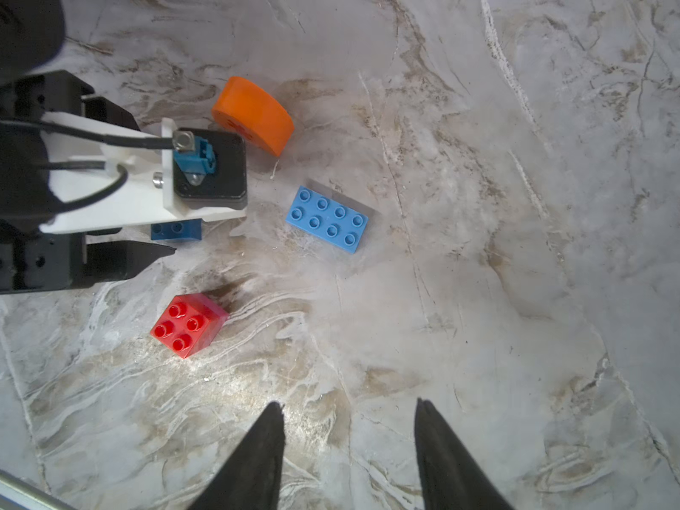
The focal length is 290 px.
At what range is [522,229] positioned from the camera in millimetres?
261

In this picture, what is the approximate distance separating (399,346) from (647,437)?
238 mm

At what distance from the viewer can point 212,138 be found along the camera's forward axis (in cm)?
14.9

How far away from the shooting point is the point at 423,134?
267mm

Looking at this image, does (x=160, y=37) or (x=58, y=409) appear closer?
(x=58, y=409)

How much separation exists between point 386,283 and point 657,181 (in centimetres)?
28.1

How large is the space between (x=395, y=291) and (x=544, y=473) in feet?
0.65

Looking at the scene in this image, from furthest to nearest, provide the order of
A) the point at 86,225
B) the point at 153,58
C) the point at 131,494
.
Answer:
the point at 153,58 → the point at 131,494 → the point at 86,225

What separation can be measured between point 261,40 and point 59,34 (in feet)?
0.77

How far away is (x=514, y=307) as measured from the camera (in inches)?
10.07

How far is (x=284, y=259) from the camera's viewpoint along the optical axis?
25.8 cm

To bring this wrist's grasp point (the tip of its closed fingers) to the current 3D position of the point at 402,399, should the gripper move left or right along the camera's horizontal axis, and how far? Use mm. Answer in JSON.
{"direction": "right", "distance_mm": 51}

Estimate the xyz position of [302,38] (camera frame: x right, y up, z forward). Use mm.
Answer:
(-35, 193, 273)

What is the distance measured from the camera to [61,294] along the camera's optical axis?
25.5 cm

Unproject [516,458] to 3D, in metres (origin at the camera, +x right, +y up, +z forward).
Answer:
(0.156, -0.167, 0.247)

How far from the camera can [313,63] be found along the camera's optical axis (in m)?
0.27

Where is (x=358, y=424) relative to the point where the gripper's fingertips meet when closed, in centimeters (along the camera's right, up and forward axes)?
(1.2, -8.7, 15.3)

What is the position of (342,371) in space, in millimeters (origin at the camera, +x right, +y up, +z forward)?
(3, -95, 251)

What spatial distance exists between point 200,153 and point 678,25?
468 millimetres

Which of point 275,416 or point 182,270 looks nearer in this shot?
point 275,416

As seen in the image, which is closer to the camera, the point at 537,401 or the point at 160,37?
the point at 537,401

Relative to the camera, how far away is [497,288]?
0.843 ft

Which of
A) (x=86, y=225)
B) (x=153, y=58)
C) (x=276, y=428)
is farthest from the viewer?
(x=153, y=58)

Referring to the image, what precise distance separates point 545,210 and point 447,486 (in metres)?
0.27

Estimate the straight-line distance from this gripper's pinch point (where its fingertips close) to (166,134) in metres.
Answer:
0.14

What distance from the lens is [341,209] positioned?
0.782ft

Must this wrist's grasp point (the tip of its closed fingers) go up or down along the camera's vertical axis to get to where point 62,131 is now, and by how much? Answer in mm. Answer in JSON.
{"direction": "up", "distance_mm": 102}
